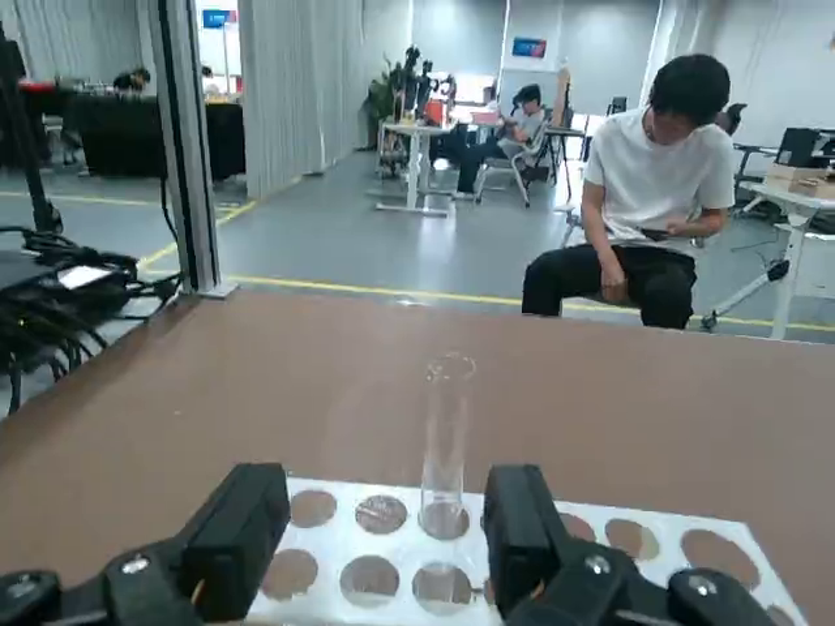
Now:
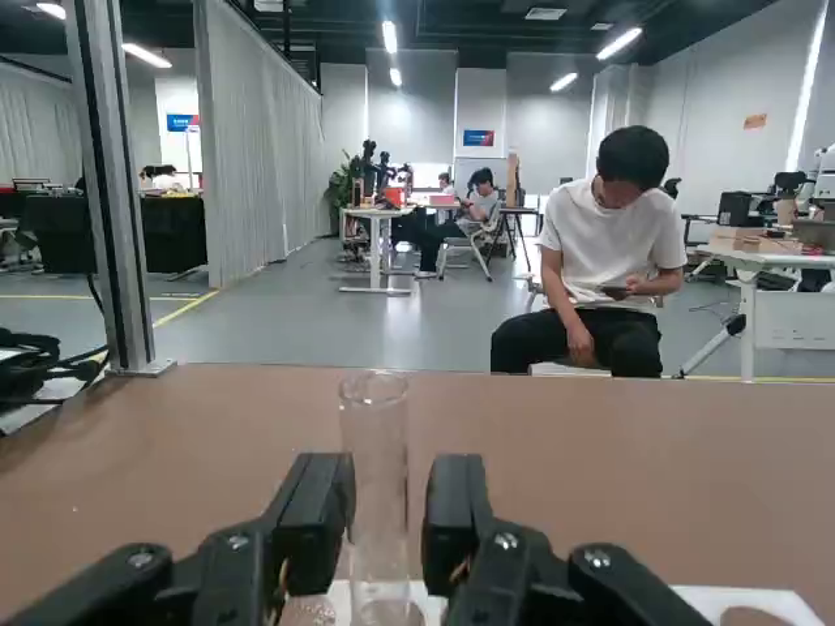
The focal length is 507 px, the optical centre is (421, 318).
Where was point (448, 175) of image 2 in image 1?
[493, 89]
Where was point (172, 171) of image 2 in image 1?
[209, 73]
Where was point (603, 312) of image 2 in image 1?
[640, 250]
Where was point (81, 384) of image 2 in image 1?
[159, 302]
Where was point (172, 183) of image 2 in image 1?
[209, 85]
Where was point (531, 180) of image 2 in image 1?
[581, 99]
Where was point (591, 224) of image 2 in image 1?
[638, 160]
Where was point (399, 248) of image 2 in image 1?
[437, 166]
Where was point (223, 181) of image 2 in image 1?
[262, 88]
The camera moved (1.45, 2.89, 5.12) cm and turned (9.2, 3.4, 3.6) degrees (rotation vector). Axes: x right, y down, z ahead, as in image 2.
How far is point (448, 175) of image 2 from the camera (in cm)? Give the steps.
Same point in image 1: (493, 89)
Lens distortion: small
With the camera's turn undone = (493, 89) rotated by (-9.2, -3.4, -3.6) degrees = (448, 179)
Shift in y = 179 - 175 = 4 px, too small to triangulate
Depth by eye ~ 665.4 cm
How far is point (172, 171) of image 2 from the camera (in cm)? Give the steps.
Same point in image 1: (209, 73)
Lens distortion: small
With the camera's turn undone = (209, 73) rotated by (-9.2, -3.4, -3.6) degrees = (175, 176)
Shift in y = 176 - 171 = 5 px, too small to triangulate
Depth by eye ~ 576.1 cm
